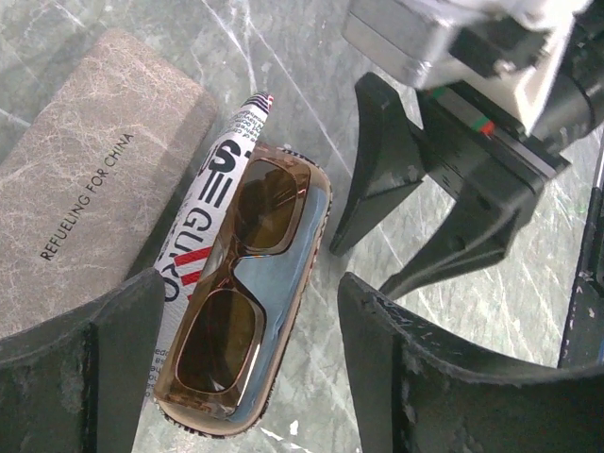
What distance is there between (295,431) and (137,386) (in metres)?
0.163

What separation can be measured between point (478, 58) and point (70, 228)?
163 mm

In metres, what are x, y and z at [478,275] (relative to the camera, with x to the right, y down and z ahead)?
(0.151, 0.042, 0.364)

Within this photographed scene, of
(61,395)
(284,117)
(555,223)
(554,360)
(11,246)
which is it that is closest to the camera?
(61,395)

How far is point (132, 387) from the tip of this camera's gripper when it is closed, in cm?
5.4

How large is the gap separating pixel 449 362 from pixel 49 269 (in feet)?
0.507

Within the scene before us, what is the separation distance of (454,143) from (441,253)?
0.175 ft

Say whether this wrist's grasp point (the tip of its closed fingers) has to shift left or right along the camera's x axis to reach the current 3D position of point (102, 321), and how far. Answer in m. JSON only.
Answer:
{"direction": "left", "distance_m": 0.027}

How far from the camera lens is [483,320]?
36.1 cm

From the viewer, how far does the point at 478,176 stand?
0.540 feet

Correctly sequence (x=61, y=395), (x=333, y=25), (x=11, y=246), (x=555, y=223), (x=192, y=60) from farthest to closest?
(x=555, y=223), (x=333, y=25), (x=192, y=60), (x=11, y=246), (x=61, y=395)

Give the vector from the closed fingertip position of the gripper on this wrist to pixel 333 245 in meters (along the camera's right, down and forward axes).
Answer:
(0.039, -0.006, 0.117)

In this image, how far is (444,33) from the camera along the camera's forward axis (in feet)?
0.391

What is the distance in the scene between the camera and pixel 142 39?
22.6 cm

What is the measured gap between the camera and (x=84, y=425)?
80 millimetres

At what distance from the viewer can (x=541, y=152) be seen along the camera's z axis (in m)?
0.164

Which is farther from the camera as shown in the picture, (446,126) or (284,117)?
(284,117)

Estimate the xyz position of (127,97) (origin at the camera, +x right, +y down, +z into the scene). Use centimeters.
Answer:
(-8.2, -6.0, 18.4)

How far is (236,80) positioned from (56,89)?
4.13 inches

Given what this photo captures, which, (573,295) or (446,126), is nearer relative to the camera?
(446,126)

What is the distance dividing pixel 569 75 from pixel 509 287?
24.6 cm

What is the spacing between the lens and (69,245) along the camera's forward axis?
0.163 m

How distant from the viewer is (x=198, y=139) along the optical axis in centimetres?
20.2

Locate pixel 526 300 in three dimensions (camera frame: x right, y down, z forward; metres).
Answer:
(0.209, 0.070, 0.399)

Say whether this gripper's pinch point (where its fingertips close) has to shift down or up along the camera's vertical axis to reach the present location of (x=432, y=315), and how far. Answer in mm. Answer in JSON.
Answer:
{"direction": "down", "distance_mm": 51}

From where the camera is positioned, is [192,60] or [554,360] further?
[554,360]

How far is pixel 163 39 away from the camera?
23.3 centimetres
